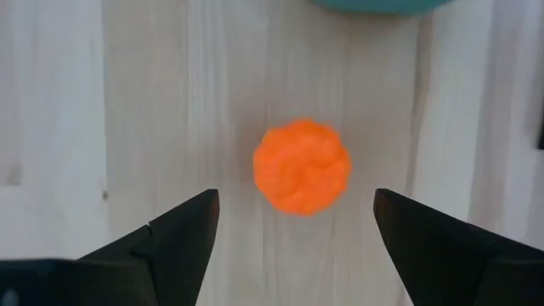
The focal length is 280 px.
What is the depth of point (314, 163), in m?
0.135
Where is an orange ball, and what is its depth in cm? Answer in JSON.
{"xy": [301, 156], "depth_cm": 13.4}
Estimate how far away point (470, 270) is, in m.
0.062
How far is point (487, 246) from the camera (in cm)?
6.2
